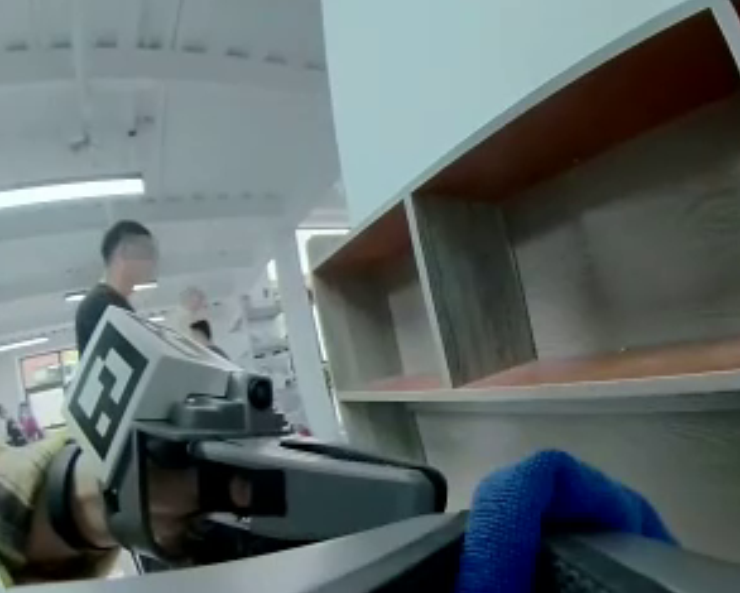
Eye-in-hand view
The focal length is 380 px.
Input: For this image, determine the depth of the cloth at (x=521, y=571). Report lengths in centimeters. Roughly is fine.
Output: I'd estimate 7 centimeters.
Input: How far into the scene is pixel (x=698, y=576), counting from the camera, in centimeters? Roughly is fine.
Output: The depth is 4 centimeters.
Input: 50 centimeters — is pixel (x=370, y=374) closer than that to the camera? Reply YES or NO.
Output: NO
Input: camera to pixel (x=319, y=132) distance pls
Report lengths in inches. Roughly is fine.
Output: Pixel (x=319, y=132) sits about 116 inches away.
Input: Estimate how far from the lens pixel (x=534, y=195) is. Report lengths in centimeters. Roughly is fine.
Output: About 40 centimeters from the camera.
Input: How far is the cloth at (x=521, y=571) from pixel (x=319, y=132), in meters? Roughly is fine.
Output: 3.20 meters
